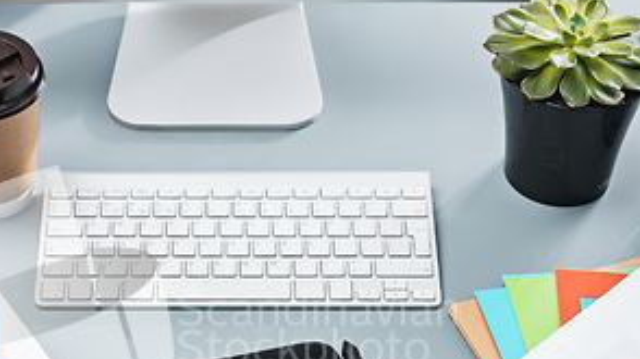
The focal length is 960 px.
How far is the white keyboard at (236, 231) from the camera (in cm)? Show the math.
Edges: (39, 238), (436, 238)
True size ≈ 33.9 cm
Apparent size = 436 - 39 = 397 px
Distance = focal length × true size / apparent size = 960 × 33.9 / 397 = 82.0 cm
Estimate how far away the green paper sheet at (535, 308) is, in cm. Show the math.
Edges: (506, 276), (530, 350)
True size ≈ 6.2 cm
Apparent size = √((530 - 506)² + (350 - 276)²) = 78 px
Distance = focal length × true size / apparent size = 960 × 6.2 / 78 = 76.3 cm
